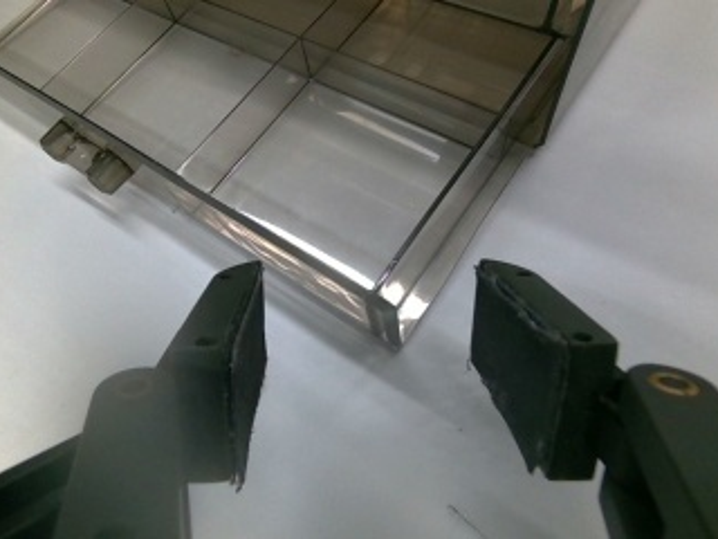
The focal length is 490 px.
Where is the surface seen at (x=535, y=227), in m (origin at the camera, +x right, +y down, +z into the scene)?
(0.049, -0.012, 0.141)

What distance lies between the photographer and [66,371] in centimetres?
13.4

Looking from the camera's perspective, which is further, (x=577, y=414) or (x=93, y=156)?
(x=93, y=156)

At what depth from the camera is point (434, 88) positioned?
0.166 m

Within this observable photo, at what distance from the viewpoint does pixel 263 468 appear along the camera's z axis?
0.118 metres

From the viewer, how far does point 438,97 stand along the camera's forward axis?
165 millimetres

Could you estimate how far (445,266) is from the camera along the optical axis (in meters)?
0.138

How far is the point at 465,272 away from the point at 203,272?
0.251 feet

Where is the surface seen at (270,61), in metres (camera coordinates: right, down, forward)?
(-0.034, -0.079, 0.182)

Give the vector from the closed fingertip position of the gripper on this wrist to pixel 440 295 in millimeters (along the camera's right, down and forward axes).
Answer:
(21, 1, 22)

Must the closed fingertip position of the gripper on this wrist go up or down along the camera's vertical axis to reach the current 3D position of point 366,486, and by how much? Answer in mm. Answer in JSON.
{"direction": "down", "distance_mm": 44}

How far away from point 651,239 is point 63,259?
17.5cm

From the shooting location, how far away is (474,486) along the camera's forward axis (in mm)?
113

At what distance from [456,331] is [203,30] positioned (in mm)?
159

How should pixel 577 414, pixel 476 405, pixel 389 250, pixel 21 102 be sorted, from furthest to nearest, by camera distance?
1. pixel 21 102
2. pixel 389 250
3. pixel 476 405
4. pixel 577 414

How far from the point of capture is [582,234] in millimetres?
139

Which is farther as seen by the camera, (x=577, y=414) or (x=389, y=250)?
(x=389, y=250)

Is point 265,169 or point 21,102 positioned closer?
point 265,169

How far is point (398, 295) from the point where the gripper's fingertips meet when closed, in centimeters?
2.4

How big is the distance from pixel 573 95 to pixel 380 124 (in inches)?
2.39

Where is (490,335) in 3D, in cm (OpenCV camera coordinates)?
(2.4, 1.2, 9.0)

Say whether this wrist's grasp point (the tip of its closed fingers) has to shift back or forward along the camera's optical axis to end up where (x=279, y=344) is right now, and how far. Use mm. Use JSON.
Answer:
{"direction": "forward", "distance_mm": 19}

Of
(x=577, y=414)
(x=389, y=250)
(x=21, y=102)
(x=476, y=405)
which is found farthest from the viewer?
(x=21, y=102)

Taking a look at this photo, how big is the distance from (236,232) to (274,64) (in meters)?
0.094

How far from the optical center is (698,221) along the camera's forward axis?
0.451 ft

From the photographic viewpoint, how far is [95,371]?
5.24 inches

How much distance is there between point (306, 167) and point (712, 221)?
0.381ft
